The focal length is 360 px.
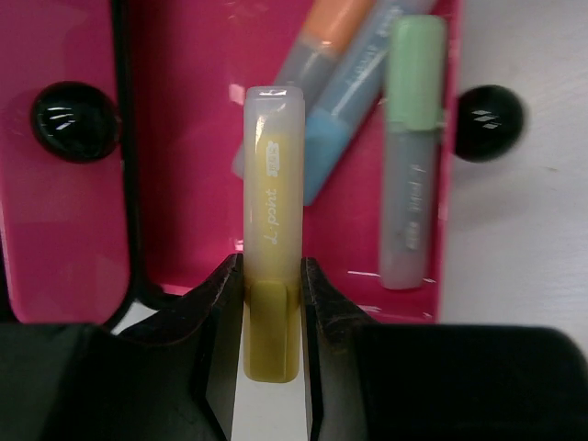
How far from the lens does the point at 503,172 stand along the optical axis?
193mm

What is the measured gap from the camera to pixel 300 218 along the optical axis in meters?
0.14

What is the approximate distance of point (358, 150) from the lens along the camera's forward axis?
187 mm

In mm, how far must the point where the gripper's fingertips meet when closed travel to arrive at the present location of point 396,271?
59

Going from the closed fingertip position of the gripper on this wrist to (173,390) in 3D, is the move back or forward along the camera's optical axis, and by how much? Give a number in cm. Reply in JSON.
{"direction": "back", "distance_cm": 9.2}

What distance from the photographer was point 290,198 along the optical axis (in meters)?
0.14

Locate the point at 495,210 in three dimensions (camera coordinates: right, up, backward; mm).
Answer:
(115, 7, -197)

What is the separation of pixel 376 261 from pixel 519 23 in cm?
14.0

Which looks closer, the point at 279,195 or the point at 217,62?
the point at 279,195

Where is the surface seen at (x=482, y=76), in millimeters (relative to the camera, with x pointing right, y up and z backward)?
(105, 79, -192)

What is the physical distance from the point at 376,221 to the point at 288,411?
19.8 centimetres

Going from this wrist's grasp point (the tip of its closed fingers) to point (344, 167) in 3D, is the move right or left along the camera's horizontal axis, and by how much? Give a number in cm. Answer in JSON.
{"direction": "right", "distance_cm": 3.5}

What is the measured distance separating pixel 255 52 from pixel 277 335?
14.8cm

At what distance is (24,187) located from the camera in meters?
0.13

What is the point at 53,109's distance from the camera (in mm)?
129

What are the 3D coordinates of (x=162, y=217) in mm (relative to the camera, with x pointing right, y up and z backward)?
(-78, 4, -224)

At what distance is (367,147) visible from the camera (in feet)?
0.61

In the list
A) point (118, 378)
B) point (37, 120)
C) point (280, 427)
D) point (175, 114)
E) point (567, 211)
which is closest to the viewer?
point (118, 378)

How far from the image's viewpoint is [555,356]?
0.03 meters

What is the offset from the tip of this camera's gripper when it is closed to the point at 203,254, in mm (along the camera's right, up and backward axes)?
(-46, -2, -71)

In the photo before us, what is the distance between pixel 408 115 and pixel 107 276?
0.15 m

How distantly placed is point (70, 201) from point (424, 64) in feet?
0.50

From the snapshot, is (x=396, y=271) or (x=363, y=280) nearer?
(x=396, y=271)

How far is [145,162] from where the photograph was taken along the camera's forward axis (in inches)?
8.68

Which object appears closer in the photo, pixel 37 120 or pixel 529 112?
pixel 37 120

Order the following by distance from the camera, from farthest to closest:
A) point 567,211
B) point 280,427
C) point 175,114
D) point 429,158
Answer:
1. point 280,427
2. point 175,114
3. point 567,211
4. point 429,158
